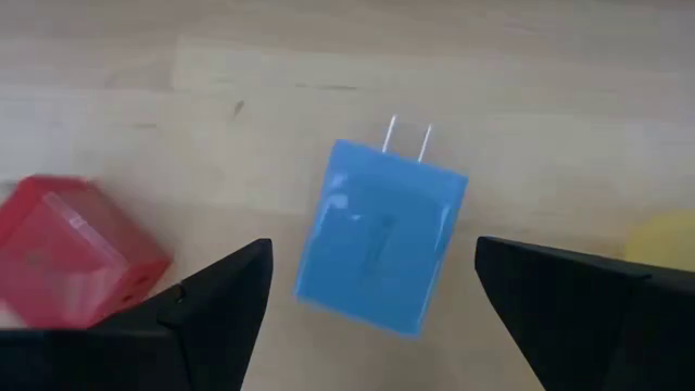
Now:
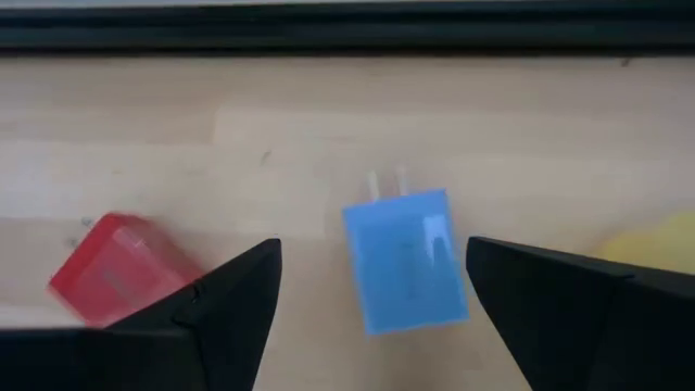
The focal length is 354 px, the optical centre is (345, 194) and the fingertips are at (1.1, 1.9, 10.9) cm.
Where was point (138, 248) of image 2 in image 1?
[69, 220]
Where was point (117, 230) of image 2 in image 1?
[46, 197]
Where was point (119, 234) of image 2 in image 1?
[49, 202]
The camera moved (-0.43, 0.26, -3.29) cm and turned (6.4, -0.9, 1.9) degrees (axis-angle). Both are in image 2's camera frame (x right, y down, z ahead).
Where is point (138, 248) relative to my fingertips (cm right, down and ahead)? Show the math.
In image 1: (69, 220)
Lens distortion: small
Corrected for the turn = (69, 220) rotated by (-6.4, 0.9, -1.9) degrees = (75, 269)
Parallax in x = 75 - 138 = -63 px
Pixels from centre = 75 - 345 = -270 px
Depth = (focal length * move right - pixels from centre * move ahead) / parallax = (354 * (-0.43) - (-270) * (-3.29)) / (-63) = (-152.22 - 888.3) / (-63) = -1040.52 / (-63) = 16.5 cm
Right of the camera = (x - centre x) * depth / focal length = (138 - 345) * 16.5 / 354 = -9.6 cm
Down from the camera = (y - centre y) * depth / focal length = (248 - 194) * 16.5 / 354 = 2.5 cm
Offset = (right, down, depth) - fingertips = (-9.6, 2.5, 16.5) - (1.1, 1.9, 10.9) = (-10.7, 0.6, 5.6) cm
Would closing now pinch that exact spot? no
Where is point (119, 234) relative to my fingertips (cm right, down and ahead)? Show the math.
In image 1: (49, 202)
Lens distortion: small
Corrected for the turn = (49, 202) rotated by (-6.4, 0.9, -1.9) degrees = (56, 251)
Parallax in x = 56 - 119 = -63 px
Pixels from centre = 56 - 345 = -289 px
Depth = (focal length * move right - pixels from centre * move ahead) / parallax = (354 * (-0.43) - (-289) * (-3.29)) / (-63) = (-152.22 - 950.81) / (-63) = -1103.03 / (-63) = 17.5 cm
Right of the camera = (x - centre x) * depth / focal length = (119 - 345) * 17.5 / 354 = -11.2 cm
Down from the camera = (y - centre y) * depth / focal length = (234 - 194) * 17.5 / 354 = 2.0 cm
Offset = (right, down, depth) - fingertips = (-11.2, 2.0, 17.5) - (1.1, 1.9, 10.9) = (-12.3, 0.1, 6.6) cm
Would closing now pinch that exact spot? no
